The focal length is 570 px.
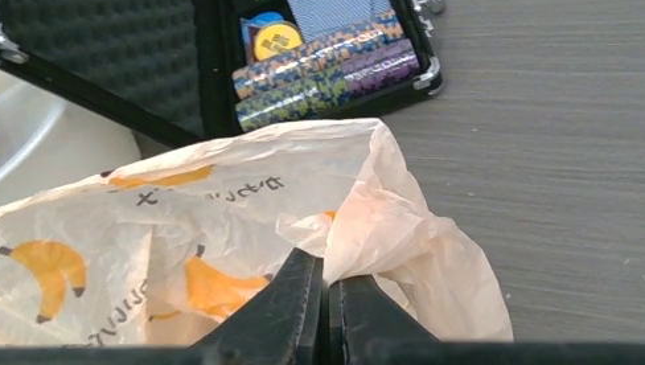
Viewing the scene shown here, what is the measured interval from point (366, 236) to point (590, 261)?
1.137 feet

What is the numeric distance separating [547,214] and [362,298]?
377mm

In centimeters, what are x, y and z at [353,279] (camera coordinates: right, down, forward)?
(0.6, 1.9, 11.3)

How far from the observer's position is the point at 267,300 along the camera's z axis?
0.329 ft

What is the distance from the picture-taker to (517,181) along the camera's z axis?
1.513ft

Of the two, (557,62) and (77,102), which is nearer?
(77,102)

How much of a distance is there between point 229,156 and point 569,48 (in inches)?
16.29

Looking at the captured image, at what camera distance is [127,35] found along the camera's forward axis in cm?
52.9

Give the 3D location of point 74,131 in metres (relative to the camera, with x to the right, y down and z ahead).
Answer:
(-0.210, -0.043, 0.489)

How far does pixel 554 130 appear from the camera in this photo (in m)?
0.474

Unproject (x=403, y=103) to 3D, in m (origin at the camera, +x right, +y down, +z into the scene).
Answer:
(0.076, -0.073, 0.532)

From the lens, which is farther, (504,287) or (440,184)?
(440,184)

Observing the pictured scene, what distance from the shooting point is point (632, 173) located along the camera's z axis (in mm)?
433

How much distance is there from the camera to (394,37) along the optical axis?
1.748 feet

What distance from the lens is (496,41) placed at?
21.24 inches

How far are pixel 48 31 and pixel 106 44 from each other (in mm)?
60

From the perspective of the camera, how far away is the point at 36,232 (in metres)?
0.241

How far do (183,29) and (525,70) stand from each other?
0.352m

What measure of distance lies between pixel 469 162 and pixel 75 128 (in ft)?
1.105

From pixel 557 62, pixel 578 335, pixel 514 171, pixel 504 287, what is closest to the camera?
pixel 578 335

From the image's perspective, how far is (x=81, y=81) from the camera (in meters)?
0.437

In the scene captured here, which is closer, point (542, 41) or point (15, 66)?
point (15, 66)

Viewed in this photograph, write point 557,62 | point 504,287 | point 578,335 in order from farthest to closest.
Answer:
point 557,62
point 504,287
point 578,335
